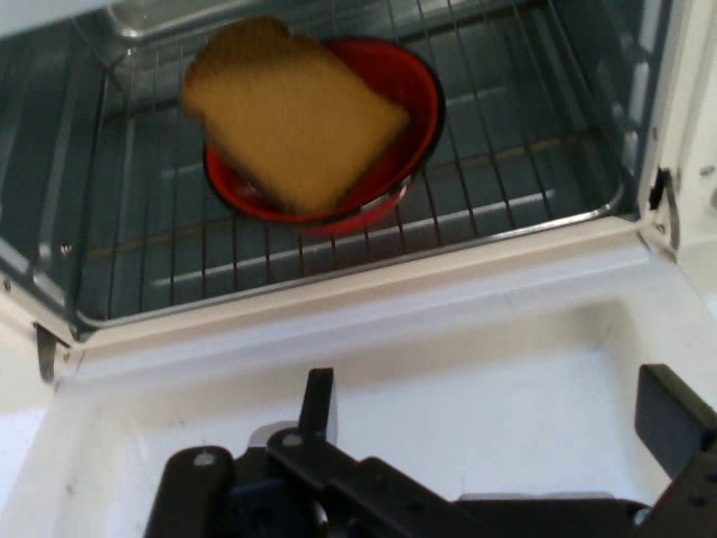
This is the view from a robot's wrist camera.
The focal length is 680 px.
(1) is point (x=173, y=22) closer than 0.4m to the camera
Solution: no
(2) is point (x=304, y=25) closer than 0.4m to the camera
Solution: no
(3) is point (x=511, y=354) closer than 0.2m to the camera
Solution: no
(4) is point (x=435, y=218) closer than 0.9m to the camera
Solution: yes
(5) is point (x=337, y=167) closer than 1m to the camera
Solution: yes
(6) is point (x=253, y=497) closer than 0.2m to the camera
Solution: yes
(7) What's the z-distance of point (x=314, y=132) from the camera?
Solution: about 0.445m
